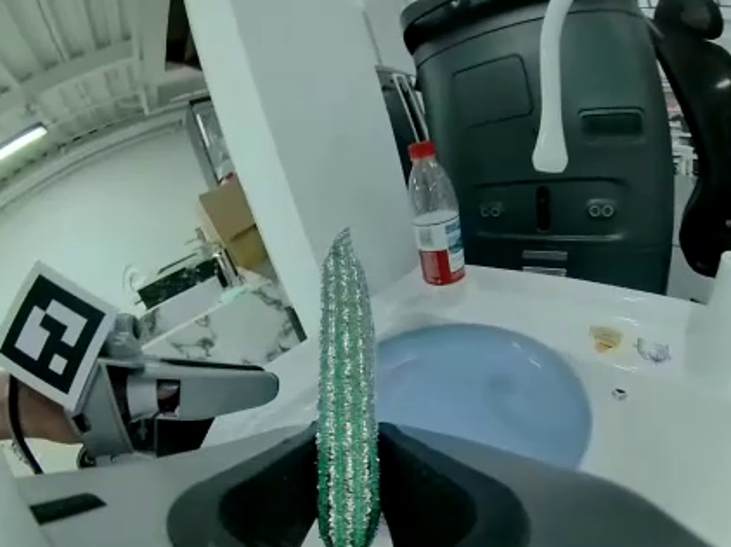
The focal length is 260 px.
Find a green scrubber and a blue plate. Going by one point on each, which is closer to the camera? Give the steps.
Green scrubber: at (347, 371), depth ≈ 9.9 cm
Blue plate: at (485, 390), depth ≈ 24.8 cm
Comparison: 9.9 < 24.8
Closer to the camera: green scrubber
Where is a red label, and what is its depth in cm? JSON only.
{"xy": [440, 267], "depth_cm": 34.4}
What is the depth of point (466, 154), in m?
0.517
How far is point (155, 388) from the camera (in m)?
0.137
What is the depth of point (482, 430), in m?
0.212
